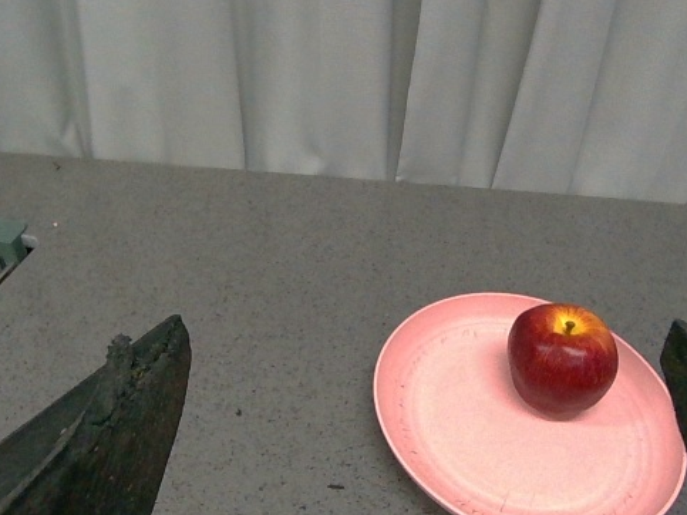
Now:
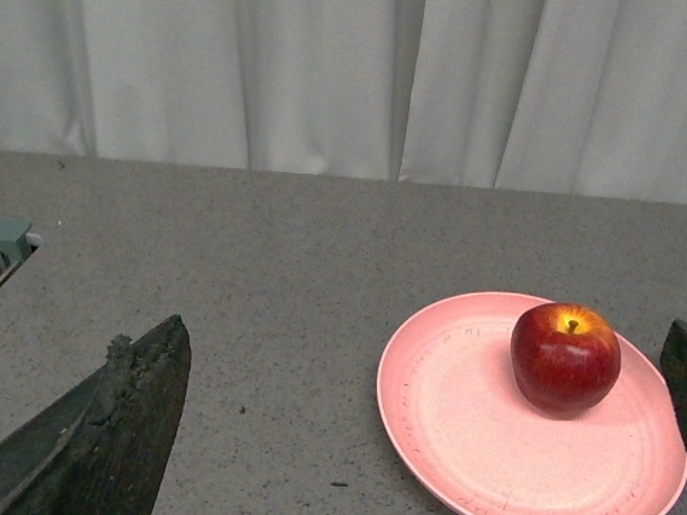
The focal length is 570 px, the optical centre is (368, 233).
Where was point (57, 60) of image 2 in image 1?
[53, 61]
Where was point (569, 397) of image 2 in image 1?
[566, 398]
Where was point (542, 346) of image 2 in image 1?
[539, 347]
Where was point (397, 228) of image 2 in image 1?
[394, 228]
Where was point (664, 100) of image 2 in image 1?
[661, 100]
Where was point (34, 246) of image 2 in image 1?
[30, 248]
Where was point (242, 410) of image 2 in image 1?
[238, 412]
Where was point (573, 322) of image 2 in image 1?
[570, 323]
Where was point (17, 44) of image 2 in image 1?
[12, 45]
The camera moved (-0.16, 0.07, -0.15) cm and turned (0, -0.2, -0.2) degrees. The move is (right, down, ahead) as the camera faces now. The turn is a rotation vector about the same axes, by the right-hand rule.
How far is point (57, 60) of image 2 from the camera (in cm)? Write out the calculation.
In image 1: (53, 61)
Lens distortion: small
With the camera's turn undone = (53, 61) rotated by (0, 0.2, 0.2) degrees = (56, 60)
Parallax in x = 56 − 57 = -1 px, too small to triangulate
Depth ≈ 70.3 cm
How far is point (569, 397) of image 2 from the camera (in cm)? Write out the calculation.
In image 1: (566, 398)
Lens distortion: small
With the camera's turn undone = (566, 398) rotated by (0, 0.2, 0.2) degrees = (568, 399)
Parallax in y = 399 − 397 = 2 px, too small to triangulate
Depth ≈ 40.2 cm
